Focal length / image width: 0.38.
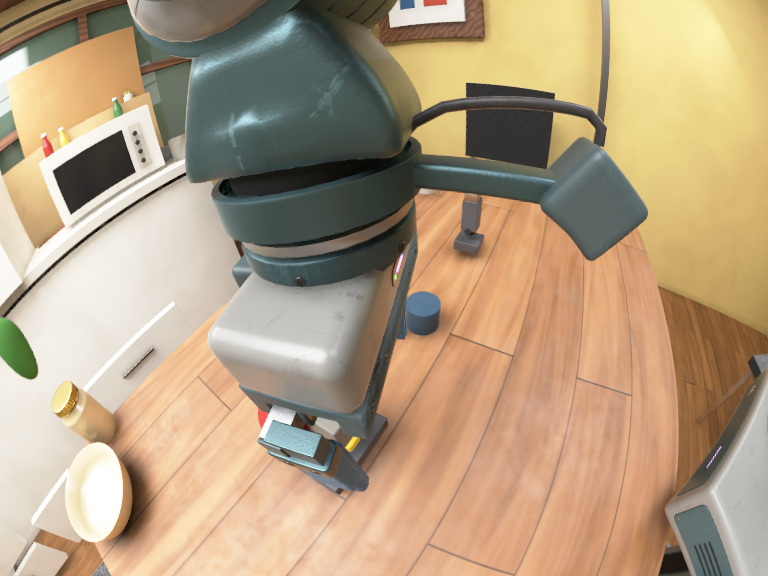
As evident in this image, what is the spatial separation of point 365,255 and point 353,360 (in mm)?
28

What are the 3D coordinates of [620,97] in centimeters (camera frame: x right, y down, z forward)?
(132.8, -107.0, 99.5)

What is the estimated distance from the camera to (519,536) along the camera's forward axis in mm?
218

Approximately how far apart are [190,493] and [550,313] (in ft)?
2.13

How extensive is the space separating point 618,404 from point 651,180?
1732 millimetres

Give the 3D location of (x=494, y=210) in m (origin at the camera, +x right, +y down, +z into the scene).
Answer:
(0.317, -0.222, 0.774)

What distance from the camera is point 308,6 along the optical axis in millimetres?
38

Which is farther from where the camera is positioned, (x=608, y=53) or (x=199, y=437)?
(x=608, y=53)

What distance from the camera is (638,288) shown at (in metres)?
0.48

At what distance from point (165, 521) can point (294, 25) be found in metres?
0.51

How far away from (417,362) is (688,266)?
2231 mm

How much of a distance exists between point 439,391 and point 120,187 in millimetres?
1594

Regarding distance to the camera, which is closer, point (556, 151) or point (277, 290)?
point (277, 290)

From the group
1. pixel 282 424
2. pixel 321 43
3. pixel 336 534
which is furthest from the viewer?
pixel 336 534

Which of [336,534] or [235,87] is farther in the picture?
[336,534]

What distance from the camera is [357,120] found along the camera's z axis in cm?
5.0

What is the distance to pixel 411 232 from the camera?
91 mm

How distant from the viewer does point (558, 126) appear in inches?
52.58

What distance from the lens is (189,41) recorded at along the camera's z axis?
38 mm

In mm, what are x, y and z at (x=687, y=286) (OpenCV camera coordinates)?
(2201, -11, 1286)

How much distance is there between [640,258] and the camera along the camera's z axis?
563 mm

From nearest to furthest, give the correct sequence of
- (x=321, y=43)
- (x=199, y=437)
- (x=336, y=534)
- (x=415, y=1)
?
(x=321, y=43), (x=336, y=534), (x=199, y=437), (x=415, y=1)

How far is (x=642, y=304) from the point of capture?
1.474 feet
